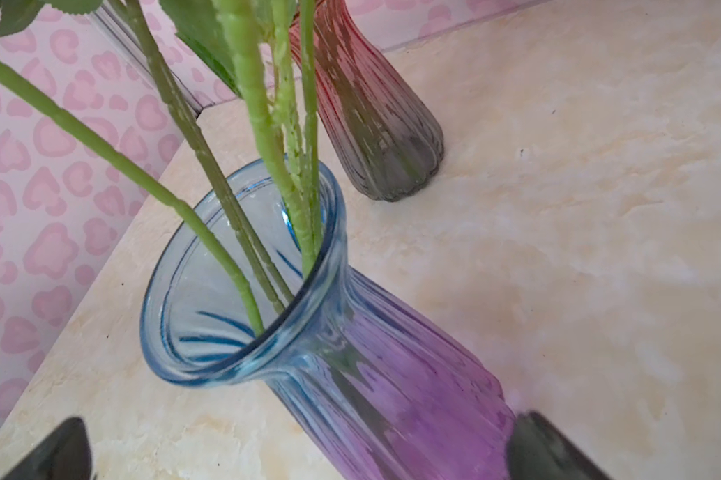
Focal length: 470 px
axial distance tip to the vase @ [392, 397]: 8.5 cm.
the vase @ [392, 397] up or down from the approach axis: Down.
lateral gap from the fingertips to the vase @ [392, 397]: Right 4.5 cm.
